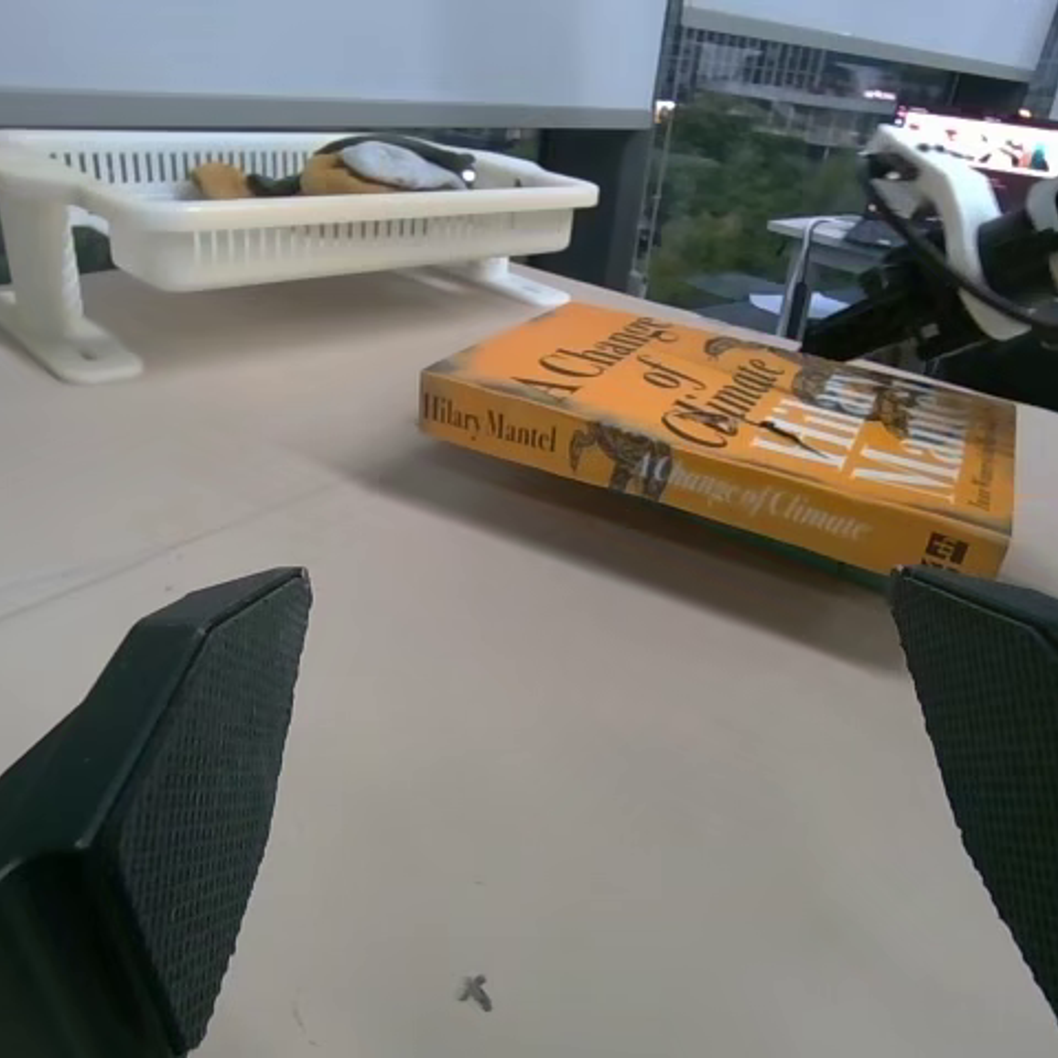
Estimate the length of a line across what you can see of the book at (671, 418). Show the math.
True size: about 23.8 cm
Opposite edges: (443, 361), (1014, 504)
Size in the image = sqrt((1014 - 443)^2 + (504 - 361)^2) = 589 px
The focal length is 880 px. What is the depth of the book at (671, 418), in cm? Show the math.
Depth = focal length * true size / size in the image = 880 * 23.8 / 589 = 35.6 cm
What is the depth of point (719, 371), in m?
0.418
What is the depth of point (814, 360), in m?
0.444
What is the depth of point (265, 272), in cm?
49.9
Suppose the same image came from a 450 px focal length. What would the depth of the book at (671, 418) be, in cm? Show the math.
Depth = focal length * true size / size in the image = 450 * 23.8 / 589 = 18.2 cm
